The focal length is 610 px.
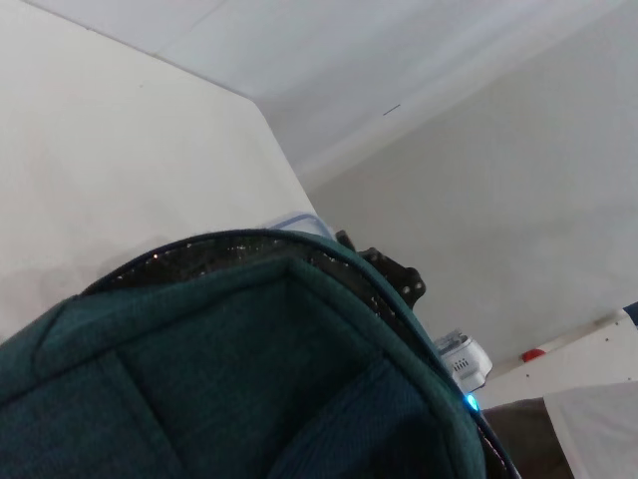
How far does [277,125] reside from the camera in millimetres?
1030

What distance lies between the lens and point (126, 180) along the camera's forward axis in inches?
18.68

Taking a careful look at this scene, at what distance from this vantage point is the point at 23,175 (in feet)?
1.23

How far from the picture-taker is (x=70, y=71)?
0.48 metres

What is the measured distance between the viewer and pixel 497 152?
5.371 ft

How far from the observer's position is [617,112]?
155.6 cm

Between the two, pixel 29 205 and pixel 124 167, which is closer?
pixel 29 205

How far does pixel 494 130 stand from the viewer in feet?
5.34

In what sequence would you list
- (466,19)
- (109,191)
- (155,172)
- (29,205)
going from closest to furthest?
(29,205) < (109,191) < (155,172) < (466,19)

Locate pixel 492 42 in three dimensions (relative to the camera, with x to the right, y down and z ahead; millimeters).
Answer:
(362, -401, 1228)

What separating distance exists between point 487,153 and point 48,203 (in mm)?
1429

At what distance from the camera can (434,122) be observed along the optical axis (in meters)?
1.66

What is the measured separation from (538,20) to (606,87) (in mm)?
424

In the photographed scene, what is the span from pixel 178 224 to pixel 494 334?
1.41 m

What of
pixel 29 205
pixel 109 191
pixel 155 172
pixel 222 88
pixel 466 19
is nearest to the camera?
pixel 29 205

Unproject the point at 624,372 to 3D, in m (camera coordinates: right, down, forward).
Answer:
(0.840, 0.351, 1.651)

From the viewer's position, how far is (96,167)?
0.45 metres

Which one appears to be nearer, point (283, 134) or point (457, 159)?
point (283, 134)

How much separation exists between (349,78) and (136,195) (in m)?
0.60

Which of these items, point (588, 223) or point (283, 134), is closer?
point (283, 134)

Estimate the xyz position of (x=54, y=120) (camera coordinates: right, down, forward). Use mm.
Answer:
(-182, -86, 432)

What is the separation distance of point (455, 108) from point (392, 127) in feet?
0.80

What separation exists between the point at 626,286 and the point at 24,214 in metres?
1.63
